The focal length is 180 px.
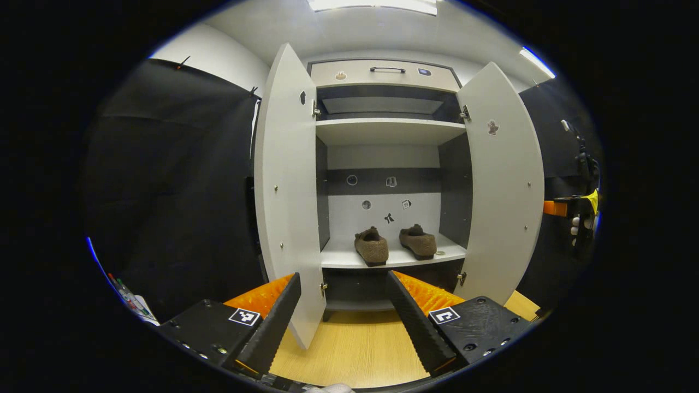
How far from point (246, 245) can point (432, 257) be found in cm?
103.3

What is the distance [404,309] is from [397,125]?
505 mm

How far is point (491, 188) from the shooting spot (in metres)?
0.337

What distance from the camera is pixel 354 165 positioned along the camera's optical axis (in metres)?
0.720

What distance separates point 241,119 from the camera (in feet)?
2.813

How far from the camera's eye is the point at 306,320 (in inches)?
12.09

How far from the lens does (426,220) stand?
0.727 meters

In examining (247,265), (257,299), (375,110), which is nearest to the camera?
(257,299)

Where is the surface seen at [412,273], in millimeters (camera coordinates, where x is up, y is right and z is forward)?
(-381, 287, 685)

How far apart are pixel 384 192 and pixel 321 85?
52.8 centimetres

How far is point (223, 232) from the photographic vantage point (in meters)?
0.773

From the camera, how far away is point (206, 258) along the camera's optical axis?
631mm

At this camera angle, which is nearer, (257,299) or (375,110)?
(257,299)

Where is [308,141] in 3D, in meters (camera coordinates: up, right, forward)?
(0.154, -0.093, 0.380)

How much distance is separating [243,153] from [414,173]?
0.996 meters

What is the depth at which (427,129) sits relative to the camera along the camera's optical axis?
471 mm

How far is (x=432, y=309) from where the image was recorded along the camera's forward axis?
7.9 cm

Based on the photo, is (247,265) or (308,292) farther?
(247,265)

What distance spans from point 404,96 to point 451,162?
0.331 metres

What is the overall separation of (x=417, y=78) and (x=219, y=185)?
1.059 m

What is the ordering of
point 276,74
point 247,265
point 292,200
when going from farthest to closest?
point 247,265
point 292,200
point 276,74

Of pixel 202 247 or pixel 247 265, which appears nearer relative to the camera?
pixel 202 247

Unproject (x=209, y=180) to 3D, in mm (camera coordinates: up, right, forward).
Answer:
(107, -727, 695)
